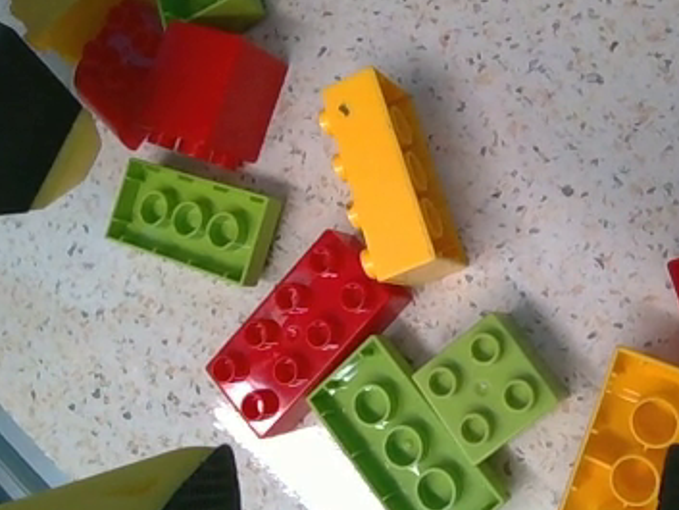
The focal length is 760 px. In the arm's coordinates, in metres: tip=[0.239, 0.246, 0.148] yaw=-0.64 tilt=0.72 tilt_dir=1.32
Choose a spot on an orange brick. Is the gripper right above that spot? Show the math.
Orange brick: pixel (637, 474)
Where the gripper would land: (587, 413)
Offset right in the picture ~ 0.012 m
Offset up in the picture ~ -0.016 m
Picture right, in the arm's axes = (cos(yaw), sin(yaw)) = (cos(-0.64), sin(-0.64)) = (0.802, -0.597)
Picture up, in the arm's axes = (-sin(yaw), cos(yaw)) = (0.597, 0.802)
Move = offset right * picture right + offset up * picture up = 0.012 * (0.802, -0.597) + (-0.016) * (0.597, 0.802) = (0.000, -0.020) m
Target = tip + move = (0.239, 0.246) + (0.000, -0.020) = (0.239, 0.226) m
Length of the move = sqrt(0.000**2 + (-0.020)**2) = 0.02000 m
Lined up (within 0.02 m)? 0.02000 >= 0.02, so no
